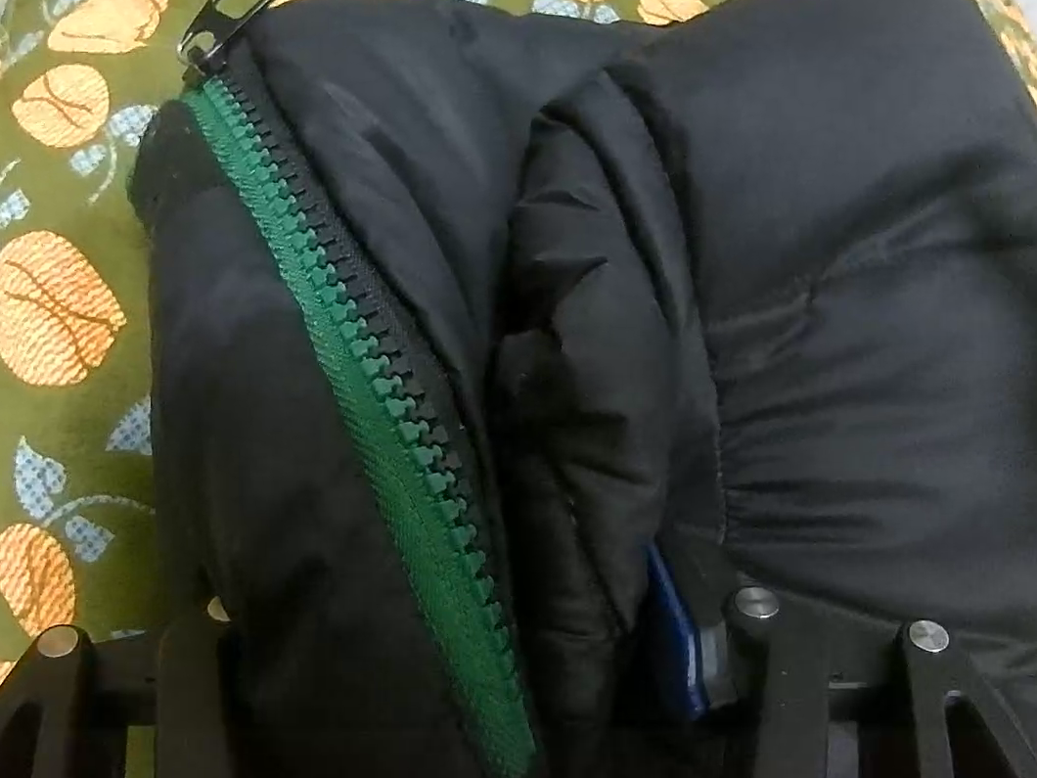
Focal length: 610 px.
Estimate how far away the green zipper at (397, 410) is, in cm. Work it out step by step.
Actual span ~ 1.5 cm
Edges: (349, 433), (449, 387)
Apparent span = sqrt((449 - 349)**2 + (433 - 387)**2) = 110 px
Distance from the camera = focal length * actual span / apparent span = 610 * 1.5 / 110 = 8.3 cm
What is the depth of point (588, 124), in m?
0.122
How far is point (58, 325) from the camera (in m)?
0.115
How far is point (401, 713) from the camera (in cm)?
6.3
